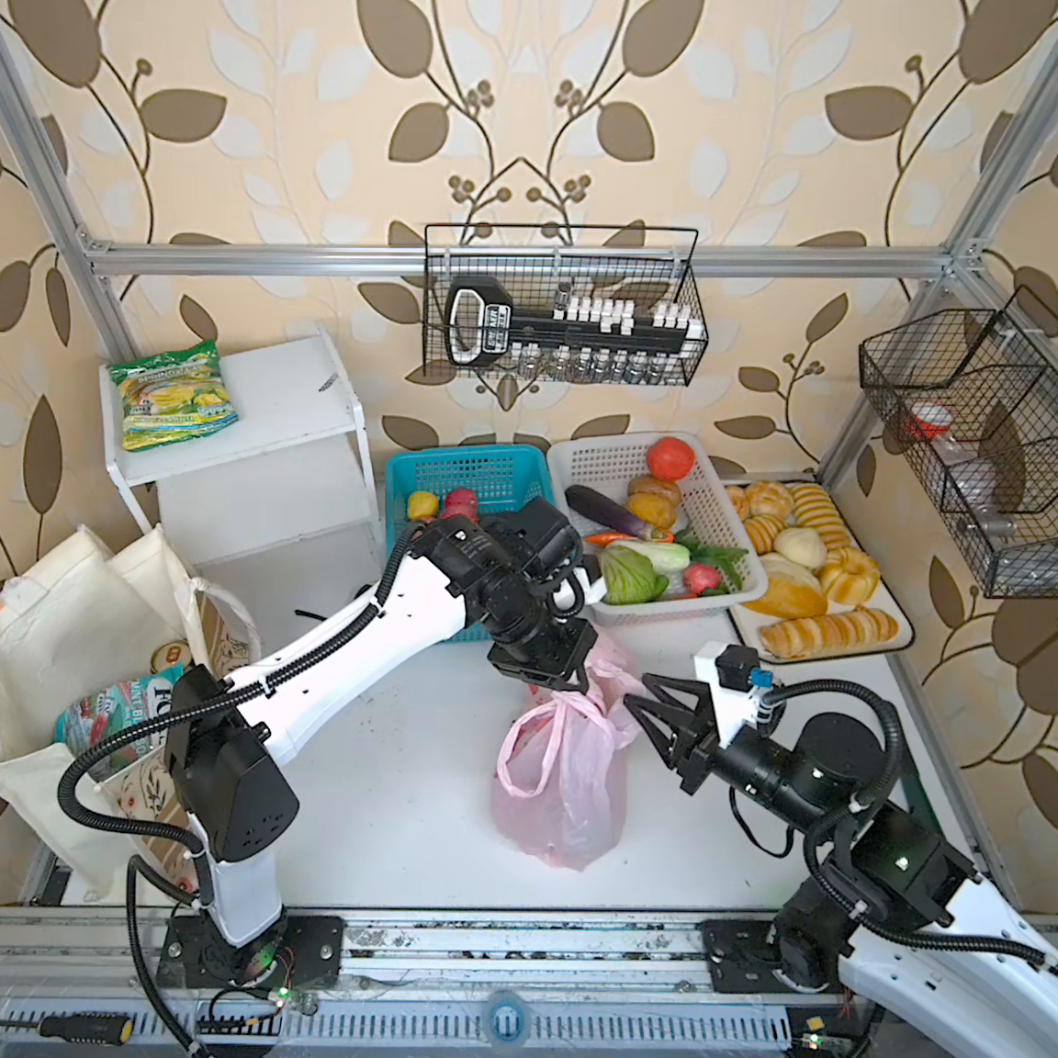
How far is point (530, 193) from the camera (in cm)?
87.9
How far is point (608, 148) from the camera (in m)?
0.835
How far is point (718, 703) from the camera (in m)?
0.595
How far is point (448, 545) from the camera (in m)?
0.543
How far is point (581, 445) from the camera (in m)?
1.142
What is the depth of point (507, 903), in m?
0.791
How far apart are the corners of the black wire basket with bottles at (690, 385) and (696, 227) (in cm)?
20.4
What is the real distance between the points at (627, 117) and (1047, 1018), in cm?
93.1
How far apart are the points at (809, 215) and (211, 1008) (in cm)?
120.2
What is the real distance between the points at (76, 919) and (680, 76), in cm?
119.8
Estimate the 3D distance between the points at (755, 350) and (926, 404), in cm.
25.6
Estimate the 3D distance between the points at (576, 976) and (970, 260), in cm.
102.8
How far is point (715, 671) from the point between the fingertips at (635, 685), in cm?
11.7
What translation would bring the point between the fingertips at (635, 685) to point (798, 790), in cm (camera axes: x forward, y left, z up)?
-13.8, -9.9, -5.7
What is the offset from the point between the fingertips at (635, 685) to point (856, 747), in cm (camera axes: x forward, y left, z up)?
-16.3, -13.1, -1.4
